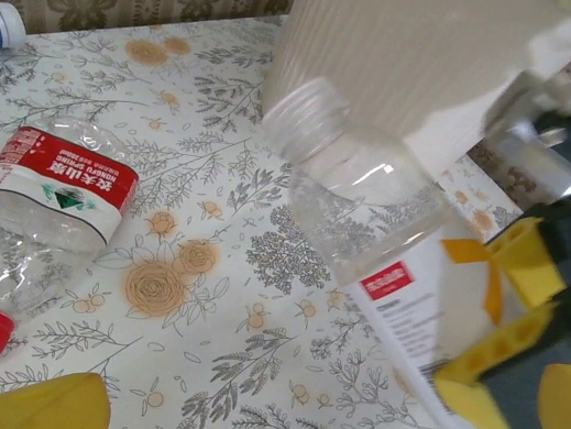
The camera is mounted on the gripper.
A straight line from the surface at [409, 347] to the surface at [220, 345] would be 16.1 cm long.
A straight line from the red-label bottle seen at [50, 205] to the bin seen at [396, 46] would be 24.9 cm long.
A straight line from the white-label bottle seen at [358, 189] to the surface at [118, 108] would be 30.0 cm long.
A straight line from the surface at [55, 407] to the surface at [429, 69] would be 29.0 cm long.
